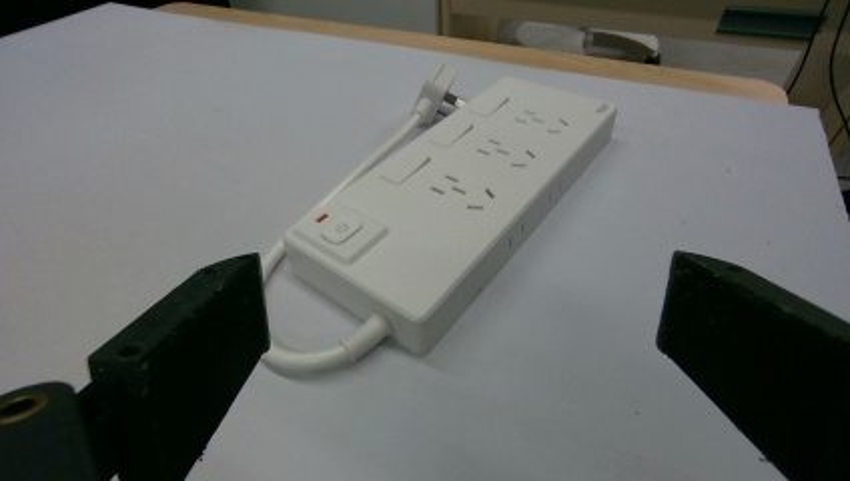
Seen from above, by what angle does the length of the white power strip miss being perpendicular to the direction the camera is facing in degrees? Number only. 52
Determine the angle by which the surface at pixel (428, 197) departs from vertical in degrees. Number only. 89
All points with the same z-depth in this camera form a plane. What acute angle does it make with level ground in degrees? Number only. 46
